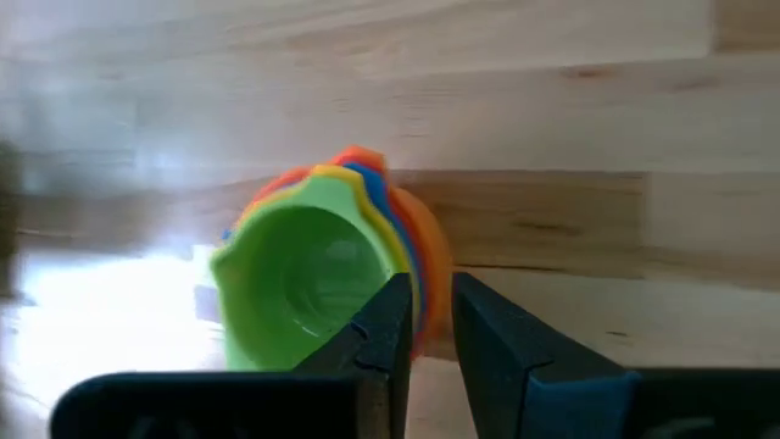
Measured at the fingertips, my distance to the green cup at (x=365, y=287) is six centimetres.
